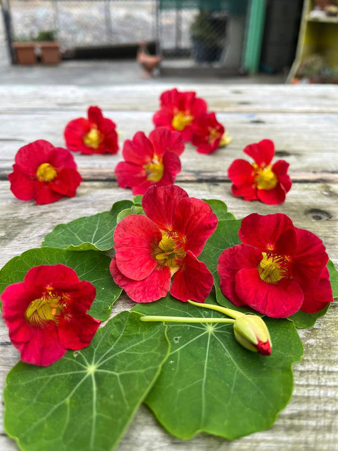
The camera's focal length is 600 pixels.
Let me know the depth of the green flower stem located at column 188, row 320. Use cm. Tell me briefly. About 28.4 centimeters from the camera.
How far back from the lens is the yellow flower center located at column 45, row 309 (cm)? Tell me briefly. That's 28.8 centimeters.
How far away does the green nasturtium leaf located at column 220, row 375 sit from the point where this was shot (cm)? Tell me briefly. About 26.7 centimeters.
Give me the range from the camera to the spot at column 330, row 320. Use cm. Tell me briefly. The spot at column 330, row 320 sits about 30.2 centimeters away.
What depth would a depth sensor at the camera report for the spot at column 46, row 198 (cm)? Tell me briefly. About 42.3 centimeters from the camera.
